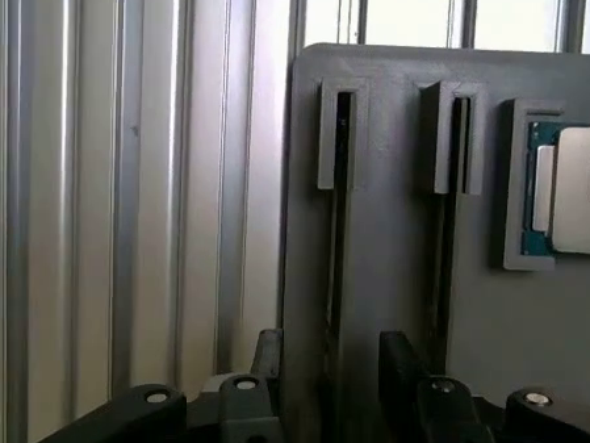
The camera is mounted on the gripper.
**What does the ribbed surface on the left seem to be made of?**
Metal, probably aluminium

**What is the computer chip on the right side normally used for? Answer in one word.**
Computing

**Could you estimate how far the spot at column 446, row 21 is from the camera? Tell me briefly.**
It's about 18.2 centimeters away.

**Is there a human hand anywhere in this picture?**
No, there isn't.

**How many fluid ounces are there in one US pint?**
There are 16 US fluid ounces in one US pint.

**Need depth of the spot at column 305, row 172 from the camera. Tell me briefly.**
It's 18.4 centimeters away.

